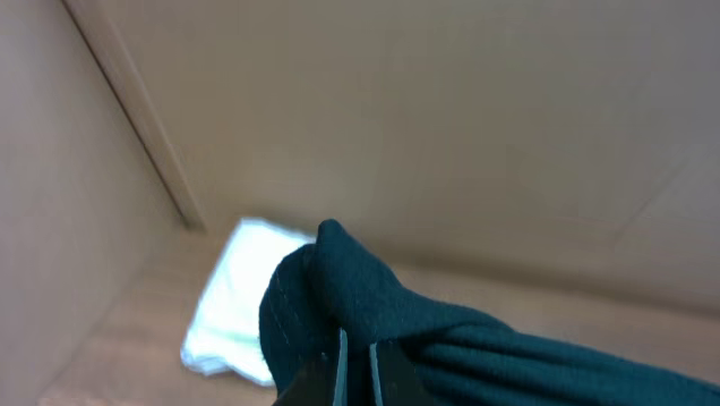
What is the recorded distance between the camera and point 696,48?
0.398 metres

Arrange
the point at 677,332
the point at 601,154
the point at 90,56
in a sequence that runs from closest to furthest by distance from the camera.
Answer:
the point at 601,154
the point at 90,56
the point at 677,332

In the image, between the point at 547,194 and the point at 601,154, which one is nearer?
the point at 601,154

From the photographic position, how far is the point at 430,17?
42.3 centimetres

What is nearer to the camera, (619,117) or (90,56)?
(619,117)

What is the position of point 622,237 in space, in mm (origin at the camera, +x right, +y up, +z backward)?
(454, -60, -627)

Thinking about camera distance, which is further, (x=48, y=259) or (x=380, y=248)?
(x=380, y=248)

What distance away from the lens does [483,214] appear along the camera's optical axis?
648 millimetres

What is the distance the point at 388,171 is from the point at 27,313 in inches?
23.40

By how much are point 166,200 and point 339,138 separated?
1.538ft

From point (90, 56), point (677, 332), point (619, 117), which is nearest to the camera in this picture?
point (619, 117)

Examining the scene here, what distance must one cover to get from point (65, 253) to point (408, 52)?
61.7 centimetres

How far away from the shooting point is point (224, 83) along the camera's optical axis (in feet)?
1.765

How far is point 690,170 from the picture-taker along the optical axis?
1.677ft

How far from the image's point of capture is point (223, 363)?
0.596 m

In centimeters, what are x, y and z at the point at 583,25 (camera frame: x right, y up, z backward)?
(24.7, 19.6, -40.1)

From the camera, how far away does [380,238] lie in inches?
29.58

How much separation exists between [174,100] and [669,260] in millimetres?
889

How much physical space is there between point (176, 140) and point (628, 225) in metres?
0.789

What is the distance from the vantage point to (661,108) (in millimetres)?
453

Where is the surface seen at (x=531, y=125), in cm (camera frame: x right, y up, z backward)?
(23.7, 10.7, -50.4)

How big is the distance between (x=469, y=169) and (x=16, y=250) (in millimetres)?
672

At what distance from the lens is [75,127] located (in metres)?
0.567
